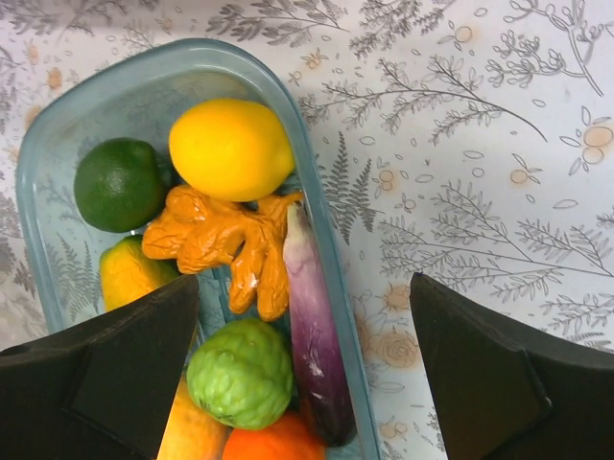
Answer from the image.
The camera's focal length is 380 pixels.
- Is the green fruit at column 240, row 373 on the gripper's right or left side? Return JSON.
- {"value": "left"}
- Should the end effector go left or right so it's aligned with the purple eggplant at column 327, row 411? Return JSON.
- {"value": "right"}
